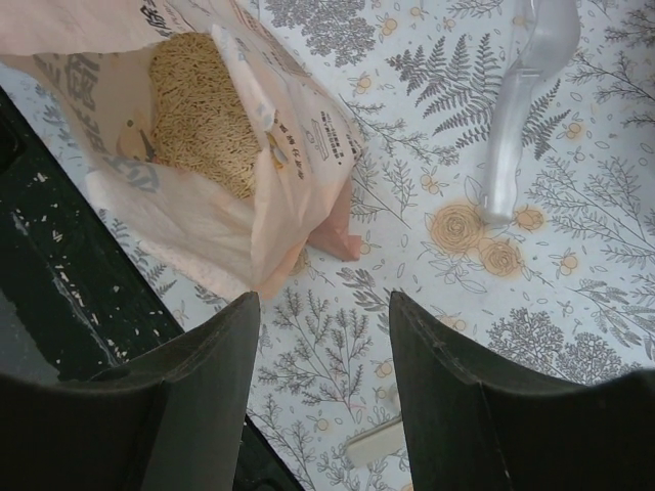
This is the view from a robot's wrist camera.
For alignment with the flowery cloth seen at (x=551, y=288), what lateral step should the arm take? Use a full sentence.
I need to move sideways to line up with the flowery cloth seen at (x=551, y=288), and the move is 0.174 m to the right.

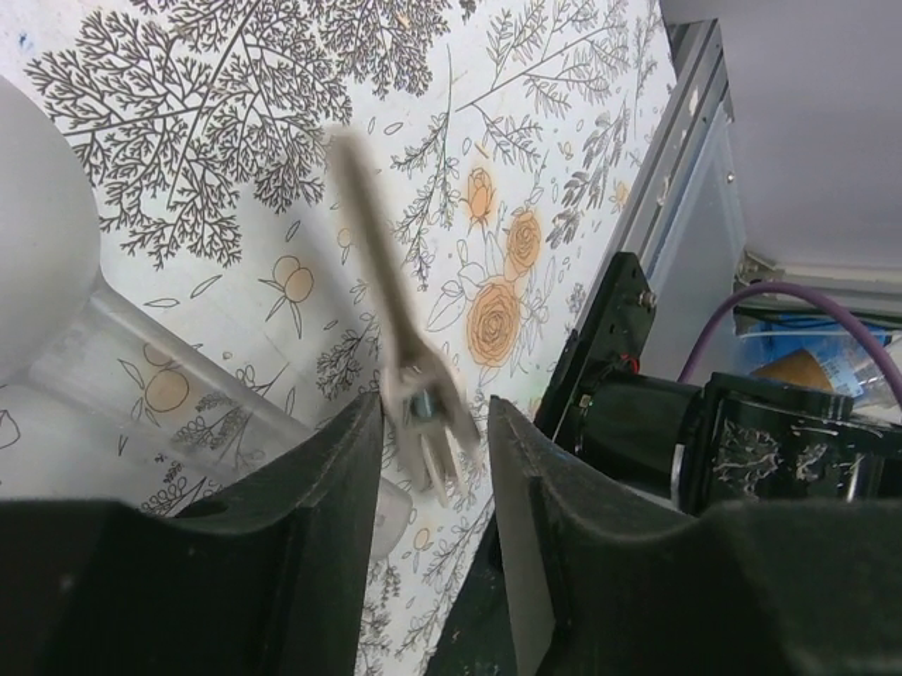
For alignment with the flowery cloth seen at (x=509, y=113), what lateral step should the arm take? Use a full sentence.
I need to move sideways to line up with the flowery cloth seen at (x=509, y=113), and the move is 0.029 m to the right.

